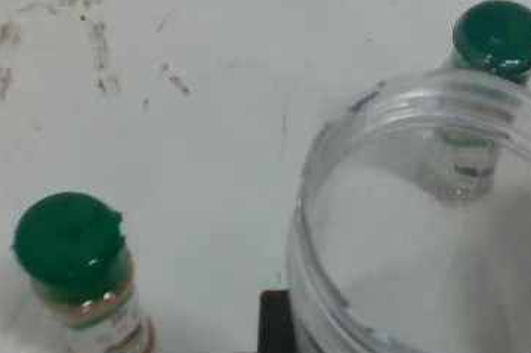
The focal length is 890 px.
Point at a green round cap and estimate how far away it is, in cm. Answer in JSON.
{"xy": [499, 37], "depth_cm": 34.8}
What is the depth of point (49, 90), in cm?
46.8
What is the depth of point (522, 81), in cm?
35.6
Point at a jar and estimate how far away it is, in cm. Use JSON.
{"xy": [71, 248], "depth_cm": 30.7}
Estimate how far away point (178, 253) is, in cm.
42.1
